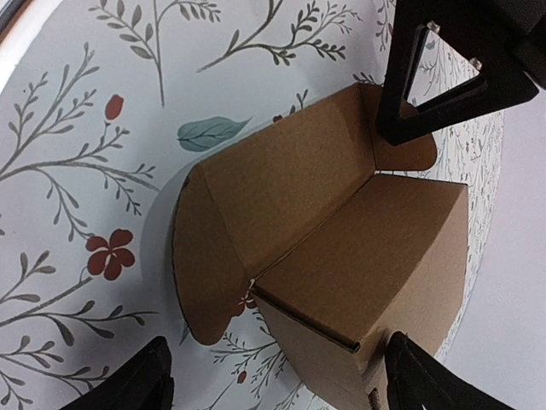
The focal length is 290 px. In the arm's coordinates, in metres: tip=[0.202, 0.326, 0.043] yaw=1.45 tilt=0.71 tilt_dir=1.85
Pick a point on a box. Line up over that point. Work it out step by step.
Box: pixel (351, 252)
Going straight down, the gripper lands at: (227, 314)
Error right in the image ≈ 0.045 m
Error up in the image ≈ 0.026 m
Image right, in the arm's axes = (cos(yaw), sin(yaw)) = (cos(1.45), sin(1.45)) = (0.121, 0.993)
Image up, in the arm's axes = (-sin(yaw), cos(yaw)) = (-0.993, 0.121)
Move = error right × image right + error up × image up = 0.045 × (0.121, 0.993) + 0.026 × (-0.993, 0.121) = (-0.020, 0.048) m
New position = tip + move = (0.202, 0.326) + (-0.020, 0.048) = (0.182, 0.374) m
Length of the move = √((-0.020)² + 0.048²) = 0.052 m
Already lined up (within 0.02 m)? 0.052 ≥ 0.02, so no
